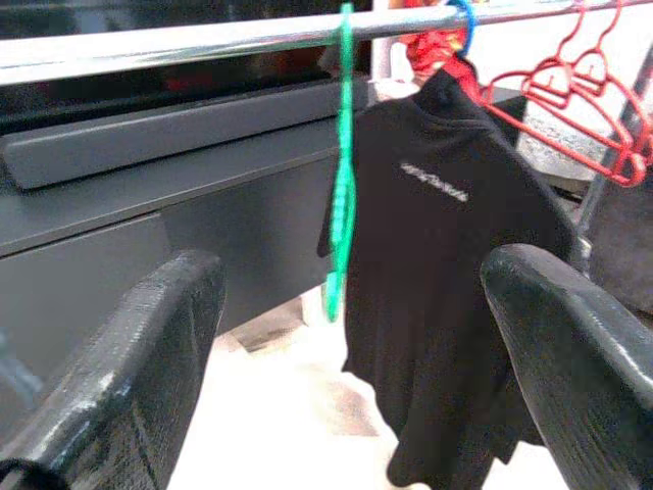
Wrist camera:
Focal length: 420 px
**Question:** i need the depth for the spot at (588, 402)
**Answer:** Around 65 millimeters

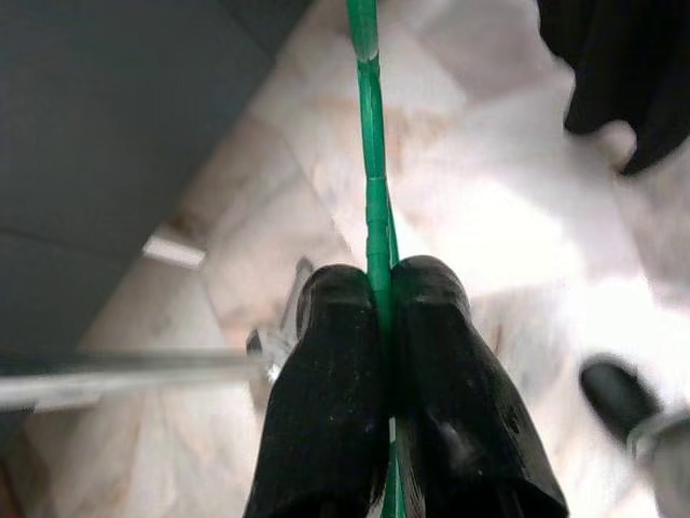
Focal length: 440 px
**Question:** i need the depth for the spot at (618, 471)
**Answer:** Around 547 millimeters

